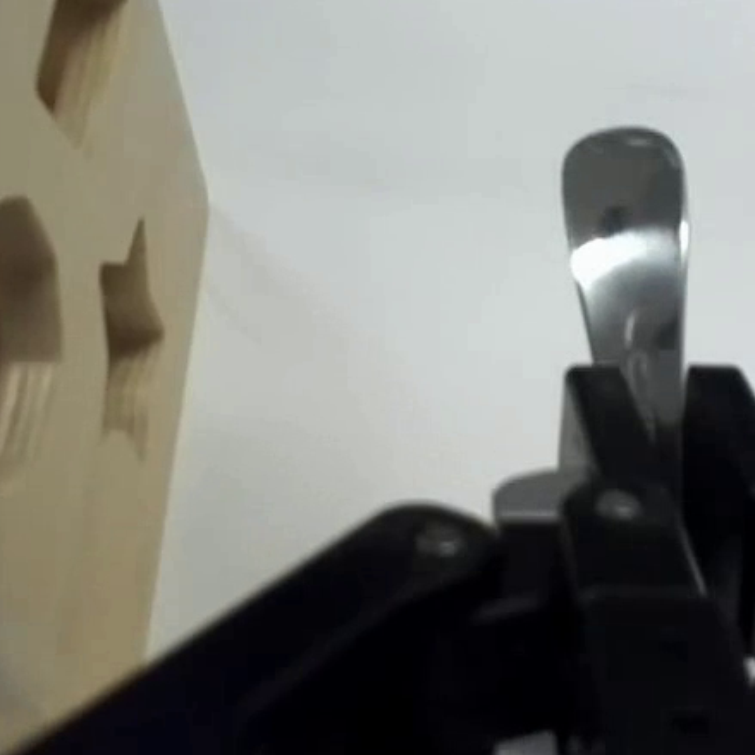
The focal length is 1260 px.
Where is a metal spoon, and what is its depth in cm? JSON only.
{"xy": [626, 226], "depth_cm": 18.9}
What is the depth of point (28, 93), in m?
0.180
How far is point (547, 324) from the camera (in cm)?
28.9
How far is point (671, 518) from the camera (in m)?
0.127
